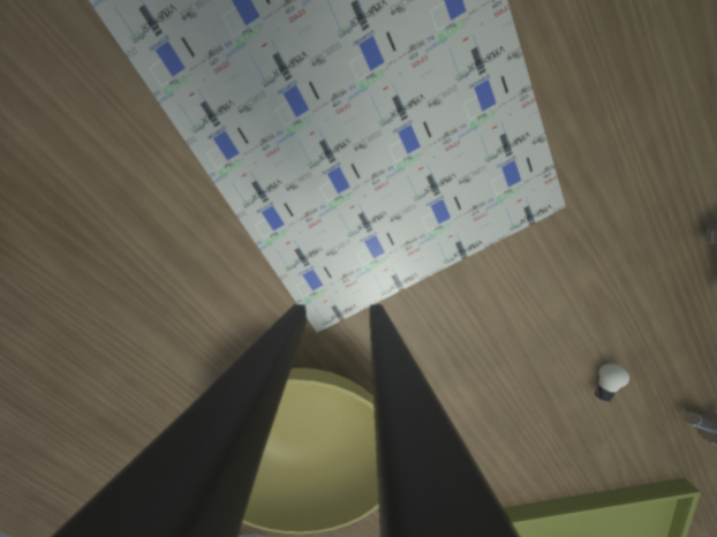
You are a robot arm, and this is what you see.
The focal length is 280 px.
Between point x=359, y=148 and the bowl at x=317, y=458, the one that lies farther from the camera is the bowl at x=317, y=458.
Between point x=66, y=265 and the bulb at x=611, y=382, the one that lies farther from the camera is the bulb at x=611, y=382.
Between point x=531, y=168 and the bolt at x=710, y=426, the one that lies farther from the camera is the bolt at x=710, y=426.
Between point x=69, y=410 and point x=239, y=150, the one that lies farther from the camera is point x=69, y=410.
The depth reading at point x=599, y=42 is 170 millimetres.
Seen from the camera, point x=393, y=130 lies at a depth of 181 millimetres.
